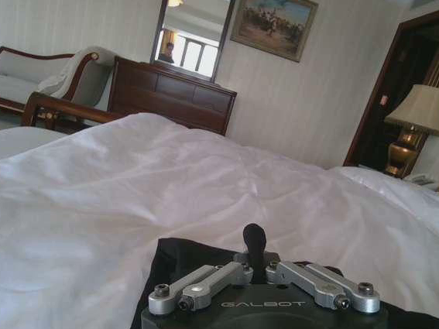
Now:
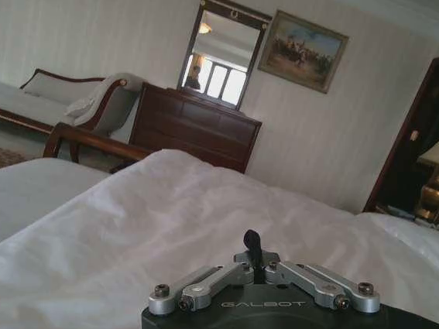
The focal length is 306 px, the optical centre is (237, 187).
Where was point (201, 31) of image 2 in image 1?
[171, 4]
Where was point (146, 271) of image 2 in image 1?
[130, 184]
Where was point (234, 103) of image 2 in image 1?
[209, 75]
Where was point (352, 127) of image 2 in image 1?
[325, 94]
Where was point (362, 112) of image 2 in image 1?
[334, 79]
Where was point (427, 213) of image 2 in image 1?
[395, 169]
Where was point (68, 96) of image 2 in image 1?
[38, 74]
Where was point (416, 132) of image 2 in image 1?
[385, 97]
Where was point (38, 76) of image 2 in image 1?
[3, 54]
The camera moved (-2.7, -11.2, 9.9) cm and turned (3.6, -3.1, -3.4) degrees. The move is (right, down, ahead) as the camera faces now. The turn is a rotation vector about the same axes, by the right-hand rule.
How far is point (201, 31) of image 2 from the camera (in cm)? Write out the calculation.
Match in image 1: (171, 4)
Lens distortion: small
Corrected for the turn = (171, 4) rotated by (-3.6, 3.1, 3.4) degrees = (200, 28)
Disparity in y = 28 − 31 = -3 px, too small to triangulate
Estimated depth ≈ 311.4 cm
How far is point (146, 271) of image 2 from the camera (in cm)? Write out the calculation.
Match in image 1: (130, 184)
Lens distortion: small
Corrected for the turn = (130, 184) rotated by (-3.6, 3.1, 3.4) degrees = (148, 197)
Disparity in y = 197 − 271 = -74 px
Pixels from centre = 197 − 187 = 10 px
Depth = (focal length × move down − pixels from centre × move ahead) ÷ disparity = (306 × (-11.2) − 10 × 9.9) ÷ (-74) = (-3427.2 − 99) ÷ (-74) = -3526.2 ÷ (-74) = 47.7 cm
